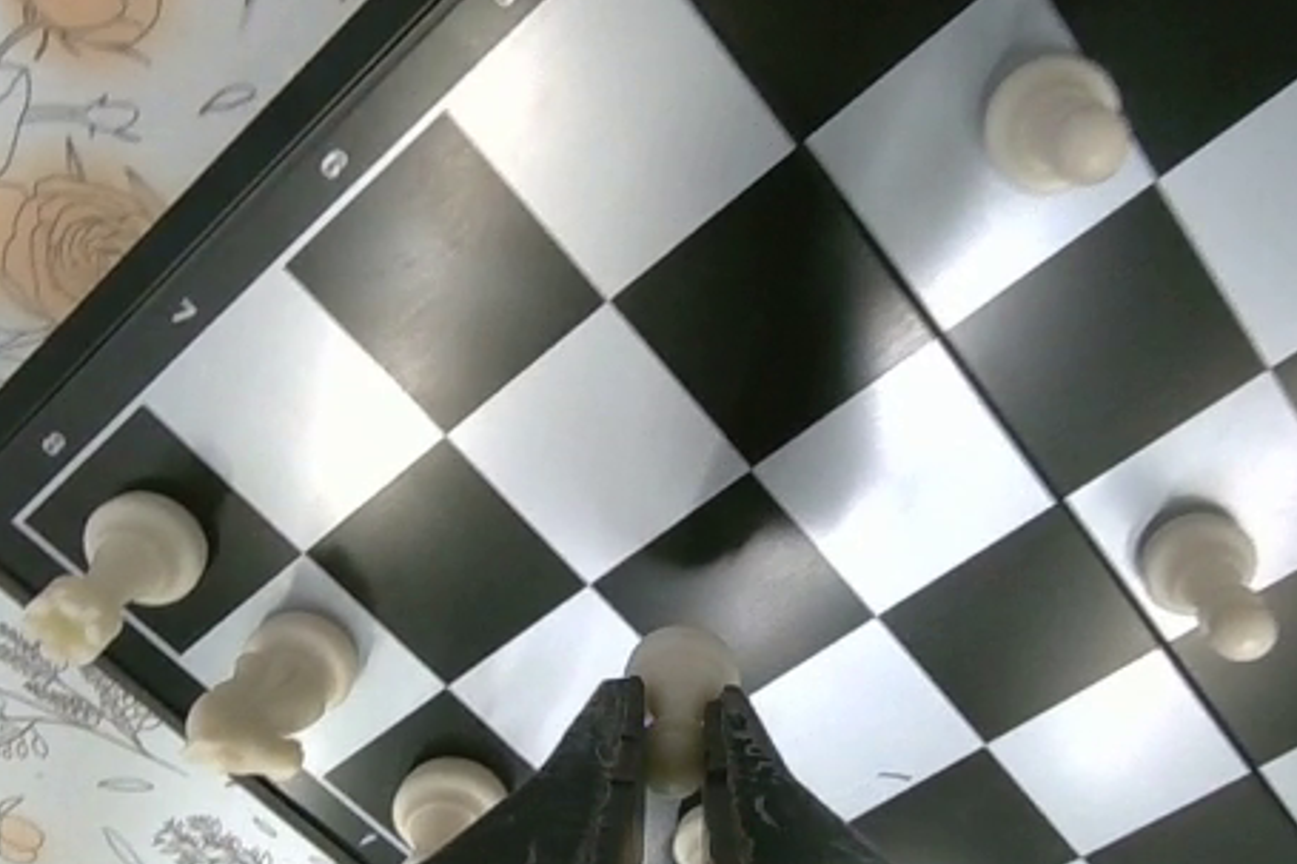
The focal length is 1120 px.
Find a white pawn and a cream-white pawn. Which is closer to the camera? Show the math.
White pawn: at (146, 546), depth ≈ 16.3 cm
Cream-white pawn: at (443, 796), depth ≈ 18.5 cm
Compare the depths: 16.3 < 18.5
Answer: white pawn
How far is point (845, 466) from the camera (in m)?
0.160
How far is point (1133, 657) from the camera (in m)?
0.174
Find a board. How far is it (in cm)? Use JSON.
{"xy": [619, 303], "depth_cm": 15.0}
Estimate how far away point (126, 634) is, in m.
0.181
